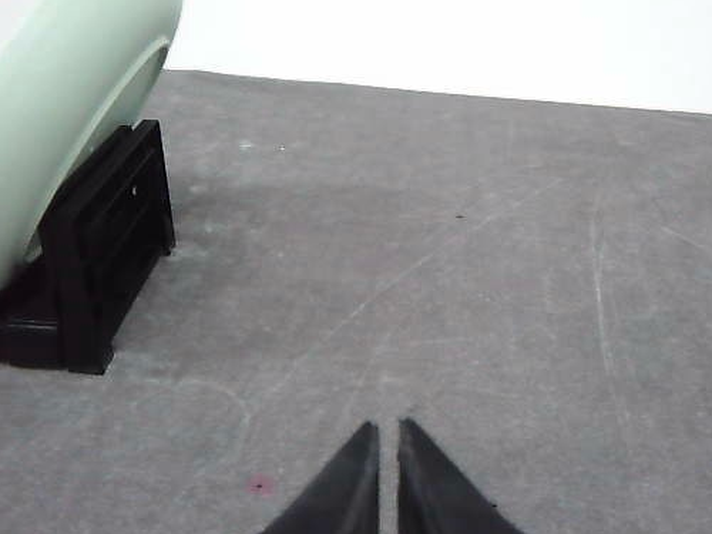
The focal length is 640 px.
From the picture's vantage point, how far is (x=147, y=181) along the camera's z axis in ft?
1.13

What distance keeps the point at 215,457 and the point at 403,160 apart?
331 millimetres

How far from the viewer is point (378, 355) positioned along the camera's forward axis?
0.32m

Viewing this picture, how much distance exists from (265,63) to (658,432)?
0.54m

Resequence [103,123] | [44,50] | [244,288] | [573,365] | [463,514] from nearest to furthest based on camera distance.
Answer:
[463,514]
[44,50]
[103,123]
[573,365]
[244,288]

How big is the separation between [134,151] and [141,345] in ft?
0.31

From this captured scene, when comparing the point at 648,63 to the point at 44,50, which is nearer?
the point at 44,50

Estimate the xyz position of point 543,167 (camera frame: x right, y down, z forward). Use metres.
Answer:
(0.157, -0.083, 0.535)

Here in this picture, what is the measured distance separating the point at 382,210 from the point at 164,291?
16.5 cm

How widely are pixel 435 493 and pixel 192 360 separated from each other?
0.764 ft

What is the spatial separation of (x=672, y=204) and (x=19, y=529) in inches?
18.29

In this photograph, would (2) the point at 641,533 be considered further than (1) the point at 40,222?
No

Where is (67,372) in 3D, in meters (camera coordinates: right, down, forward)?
(-0.130, 0.048, 0.298)

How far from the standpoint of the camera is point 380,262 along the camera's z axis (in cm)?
39.1

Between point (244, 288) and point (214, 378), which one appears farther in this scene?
point (244, 288)

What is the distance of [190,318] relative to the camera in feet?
1.10

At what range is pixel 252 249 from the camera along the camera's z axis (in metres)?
0.40

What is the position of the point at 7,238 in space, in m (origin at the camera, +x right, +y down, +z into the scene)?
(-0.126, -0.010, 0.241)

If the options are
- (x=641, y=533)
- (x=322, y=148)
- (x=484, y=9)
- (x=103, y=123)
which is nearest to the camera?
(x=641, y=533)

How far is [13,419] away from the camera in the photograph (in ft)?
0.89

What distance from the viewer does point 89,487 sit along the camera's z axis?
245 mm

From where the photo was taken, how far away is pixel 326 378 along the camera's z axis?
0.30m

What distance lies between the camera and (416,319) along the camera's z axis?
344 millimetres
